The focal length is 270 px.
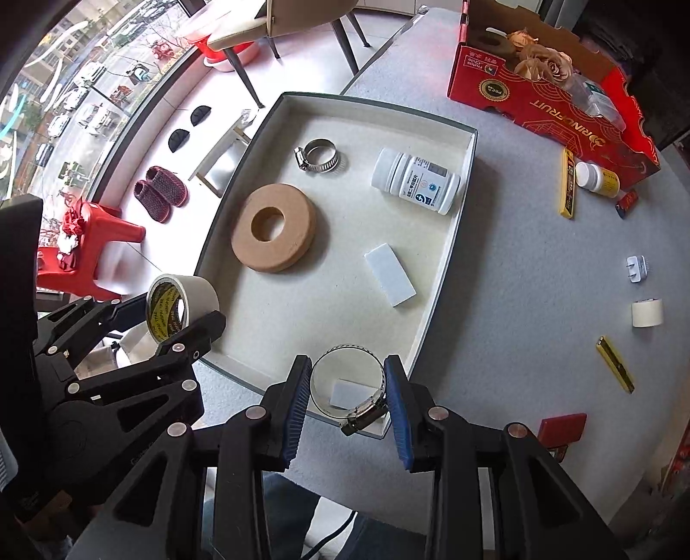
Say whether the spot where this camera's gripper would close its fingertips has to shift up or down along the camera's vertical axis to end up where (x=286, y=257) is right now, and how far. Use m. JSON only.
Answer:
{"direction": "up", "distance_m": 0.067}

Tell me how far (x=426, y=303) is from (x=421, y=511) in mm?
218

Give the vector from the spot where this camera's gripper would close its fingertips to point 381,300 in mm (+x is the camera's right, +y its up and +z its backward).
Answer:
(26, 31, -89)

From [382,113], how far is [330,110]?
0.182ft

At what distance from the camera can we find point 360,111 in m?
0.217

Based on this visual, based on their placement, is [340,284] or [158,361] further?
[340,284]

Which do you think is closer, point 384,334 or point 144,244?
point 384,334

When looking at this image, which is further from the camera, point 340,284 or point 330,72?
point 330,72

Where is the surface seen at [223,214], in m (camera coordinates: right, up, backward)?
(-0.114, 0.073, -0.216)

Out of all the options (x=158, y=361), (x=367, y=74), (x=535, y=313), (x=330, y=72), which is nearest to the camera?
(x=158, y=361)

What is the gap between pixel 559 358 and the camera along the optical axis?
19.8cm

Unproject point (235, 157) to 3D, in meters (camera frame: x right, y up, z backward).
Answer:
(-0.422, 0.513, -0.833)

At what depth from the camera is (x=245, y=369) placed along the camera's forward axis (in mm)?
222

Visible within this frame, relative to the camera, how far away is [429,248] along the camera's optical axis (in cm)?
21.7

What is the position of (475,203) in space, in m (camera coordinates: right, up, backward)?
(0.118, 0.085, -0.217)

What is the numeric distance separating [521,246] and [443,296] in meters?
0.094

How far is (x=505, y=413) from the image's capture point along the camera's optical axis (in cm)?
20.1

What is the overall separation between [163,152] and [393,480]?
1.427 metres

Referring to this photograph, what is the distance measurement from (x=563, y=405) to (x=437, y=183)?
0.256m

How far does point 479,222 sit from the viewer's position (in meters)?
0.216

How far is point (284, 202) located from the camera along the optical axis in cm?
21.6

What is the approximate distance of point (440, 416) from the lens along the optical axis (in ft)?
0.242

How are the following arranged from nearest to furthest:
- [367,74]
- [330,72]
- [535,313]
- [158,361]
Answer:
[158,361] < [535,313] < [367,74] < [330,72]

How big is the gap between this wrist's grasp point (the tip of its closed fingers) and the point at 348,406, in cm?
9.8

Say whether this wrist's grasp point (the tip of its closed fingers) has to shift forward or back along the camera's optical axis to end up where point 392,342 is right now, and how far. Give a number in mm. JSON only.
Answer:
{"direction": "forward", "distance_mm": 86}

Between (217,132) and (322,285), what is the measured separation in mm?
764

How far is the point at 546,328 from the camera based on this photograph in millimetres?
202
